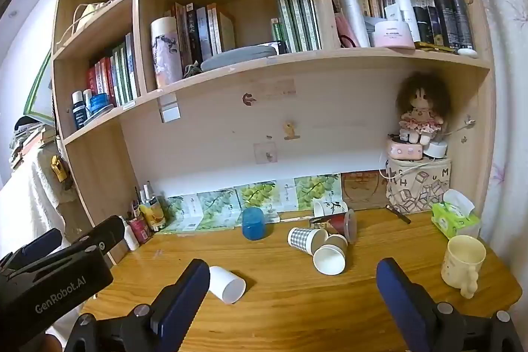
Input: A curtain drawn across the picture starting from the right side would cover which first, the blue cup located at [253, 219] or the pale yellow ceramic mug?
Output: the pale yellow ceramic mug
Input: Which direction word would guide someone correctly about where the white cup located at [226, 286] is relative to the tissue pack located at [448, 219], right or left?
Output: left
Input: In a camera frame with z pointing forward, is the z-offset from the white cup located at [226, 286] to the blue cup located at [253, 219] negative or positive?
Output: positive
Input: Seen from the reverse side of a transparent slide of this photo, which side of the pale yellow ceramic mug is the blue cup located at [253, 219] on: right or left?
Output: right
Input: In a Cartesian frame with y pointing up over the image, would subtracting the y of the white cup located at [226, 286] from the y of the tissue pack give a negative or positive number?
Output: positive
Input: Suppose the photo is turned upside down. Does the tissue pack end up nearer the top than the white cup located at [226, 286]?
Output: no
